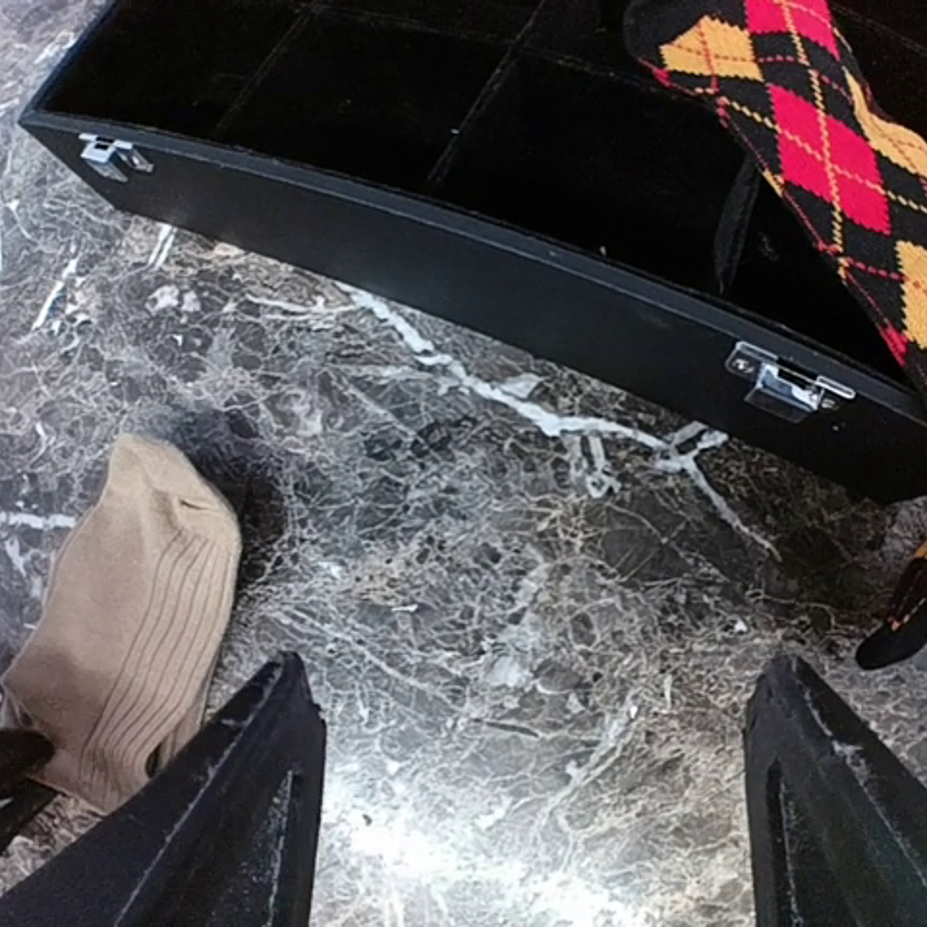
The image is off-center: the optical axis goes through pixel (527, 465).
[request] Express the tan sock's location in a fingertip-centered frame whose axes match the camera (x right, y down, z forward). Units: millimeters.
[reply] -163, 53, 133
